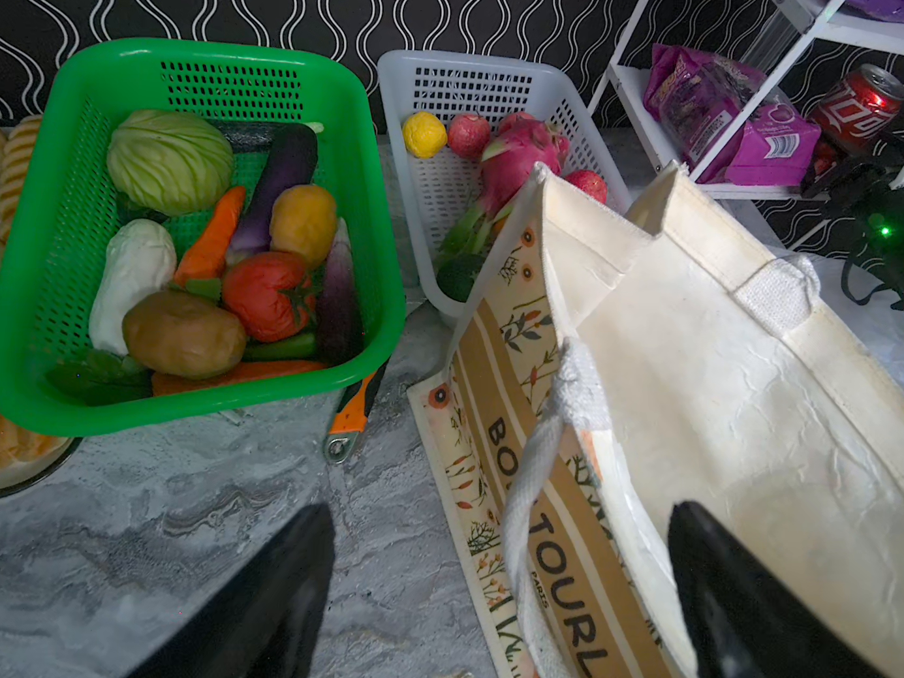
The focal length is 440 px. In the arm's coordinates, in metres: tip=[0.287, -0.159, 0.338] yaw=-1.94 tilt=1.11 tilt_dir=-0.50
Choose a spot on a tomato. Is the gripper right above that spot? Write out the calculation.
Tomato: pixel (269, 295)
Spot straight below the gripper: (391, 595)
Gap right in the picture ~ -0.133 m
Gap up in the picture ~ 0.191 m
Picture right, in the arm's axes = (cos(yaw), sin(yaw)) = (cos(-1.94), sin(-1.94)) = (-0.361, -0.933)
Picture up, in the arm's axes = (-sin(yaw), cos(yaw)) = (0.933, -0.361)
Move = gap right * picture right + gap up * picture up = -0.133 * (-0.361, -0.933) + 0.191 * (0.933, -0.361) = (0.226, 0.055) m
Target = tip + move = (0.287, -0.159) + (0.226, 0.055) = (0.513, -0.104) m
Length of the move = sqrt(0.226**2 + 0.055**2) = 0.233 m
Lined up (within 0.02 m)? 0.233 >= 0.02, so no
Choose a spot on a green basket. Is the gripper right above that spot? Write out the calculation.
Green basket: pixel (19, 266)
Spot straight below the gripper: (391, 595)
Gap right in the picture ~ -0.287 m
Gap up in the picture ~ 0.173 m
Picture right, in the arm's axes = (cos(yaw), sin(yaw)) = (cos(-1.94), sin(-1.94)) = (-0.361, -0.933)
Picture up, in the arm's axes = (-sin(yaw), cos(yaw)) = (0.933, -0.361)
Move = gap right * picture right + gap up * picture up = -0.287 * (-0.361, -0.933) + 0.173 * (0.933, -0.361) = (0.265, 0.205) m
Target = tip + move = (0.287, -0.159) + (0.265, 0.205) = (0.552, 0.046) m
Length of the move = sqrt(0.265**2 + 0.205**2) = 0.335 m
Lined up (within 0.02 m)? 0.335 >= 0.02, so no
